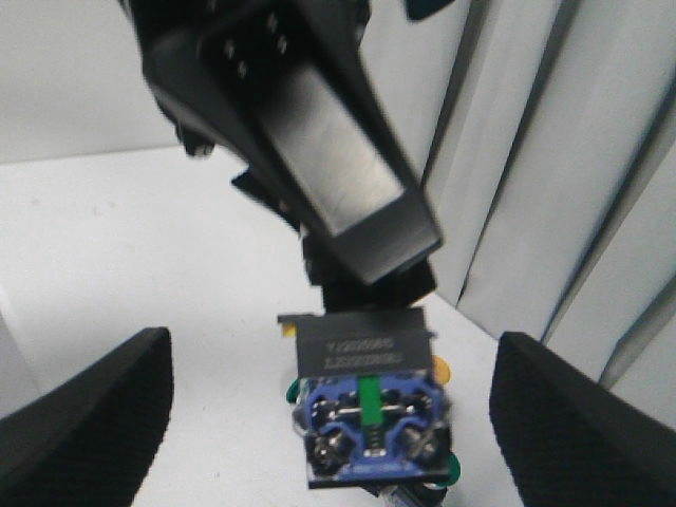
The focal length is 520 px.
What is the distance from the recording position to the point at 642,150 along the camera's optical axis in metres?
0.50

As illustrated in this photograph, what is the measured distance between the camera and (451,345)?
649 mm

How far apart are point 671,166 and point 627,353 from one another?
0.21 m

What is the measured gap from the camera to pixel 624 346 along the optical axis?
0.55 metres

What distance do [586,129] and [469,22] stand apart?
19.3 centimetres

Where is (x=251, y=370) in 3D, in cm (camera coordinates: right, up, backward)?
(-8.7, -13.6, -55.0)

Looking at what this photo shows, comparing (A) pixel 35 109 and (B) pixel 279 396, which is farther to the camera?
(A) pixel 35 109

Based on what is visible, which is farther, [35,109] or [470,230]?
[35,109]

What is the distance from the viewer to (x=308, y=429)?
6.80 inches

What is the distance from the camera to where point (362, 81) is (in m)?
0.12

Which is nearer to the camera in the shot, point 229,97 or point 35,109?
point 229,97

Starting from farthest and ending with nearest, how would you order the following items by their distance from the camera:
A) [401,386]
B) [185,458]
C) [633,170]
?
[633,170]
[185,458]
[401,386]

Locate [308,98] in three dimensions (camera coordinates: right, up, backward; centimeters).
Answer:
(-0.6, 3.4, -12.5)

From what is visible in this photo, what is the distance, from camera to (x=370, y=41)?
0.71m

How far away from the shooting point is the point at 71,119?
2.567ft

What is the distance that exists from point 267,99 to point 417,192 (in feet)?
0.14

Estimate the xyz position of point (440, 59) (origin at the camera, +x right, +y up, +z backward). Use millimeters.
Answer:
(127, 216, -623)

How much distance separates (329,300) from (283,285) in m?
0.50

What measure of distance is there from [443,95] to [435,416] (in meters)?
0.54

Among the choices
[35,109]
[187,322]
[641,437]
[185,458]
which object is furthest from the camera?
[35,109]

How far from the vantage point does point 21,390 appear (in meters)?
0.47

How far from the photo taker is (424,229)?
131 millimetres

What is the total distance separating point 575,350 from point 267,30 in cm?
57.1
